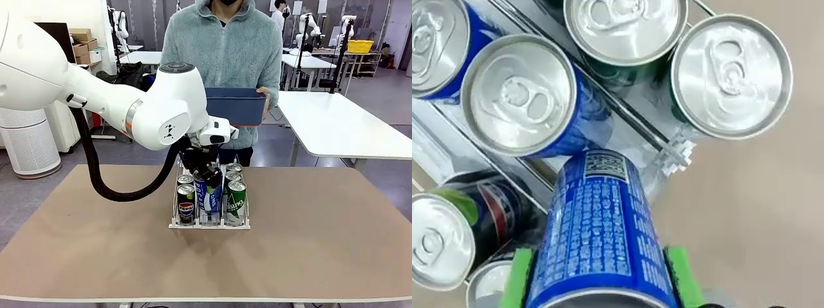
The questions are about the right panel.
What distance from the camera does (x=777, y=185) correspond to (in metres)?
0.302

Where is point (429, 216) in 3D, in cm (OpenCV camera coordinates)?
(-9.6, 3.3, 18.5)

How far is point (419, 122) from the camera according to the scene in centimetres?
30.4

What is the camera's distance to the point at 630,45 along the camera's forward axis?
0.522 ft

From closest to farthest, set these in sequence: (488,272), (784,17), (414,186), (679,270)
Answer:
1. (679,270)
2. (488,272)
3. (784,17)
4. (414,186)

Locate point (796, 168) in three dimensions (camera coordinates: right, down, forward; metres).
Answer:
(0.145, 0.012, 0.300)

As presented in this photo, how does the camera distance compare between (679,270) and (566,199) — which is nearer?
(679,270)

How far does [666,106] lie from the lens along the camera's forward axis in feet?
0.964

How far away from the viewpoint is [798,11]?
290 millimetres

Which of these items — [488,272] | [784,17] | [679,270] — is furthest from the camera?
[784,17]

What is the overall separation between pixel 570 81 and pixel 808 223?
0.243 meters

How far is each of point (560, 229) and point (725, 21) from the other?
0.107m

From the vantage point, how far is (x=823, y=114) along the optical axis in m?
0.296

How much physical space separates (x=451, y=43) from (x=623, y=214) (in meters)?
0.107

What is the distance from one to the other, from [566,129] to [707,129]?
0.059 metres

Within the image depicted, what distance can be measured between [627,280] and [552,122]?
0.081 m

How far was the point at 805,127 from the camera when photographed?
0.976 feet

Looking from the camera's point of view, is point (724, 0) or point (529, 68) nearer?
point (529, 68)

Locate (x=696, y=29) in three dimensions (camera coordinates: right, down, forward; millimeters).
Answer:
(33, -51, 157)

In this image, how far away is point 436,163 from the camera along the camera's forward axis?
306 millimetres

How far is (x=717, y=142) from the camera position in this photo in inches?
11.86

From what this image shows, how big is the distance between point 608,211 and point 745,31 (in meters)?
0.093

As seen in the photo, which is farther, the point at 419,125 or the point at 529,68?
the point at 419,125
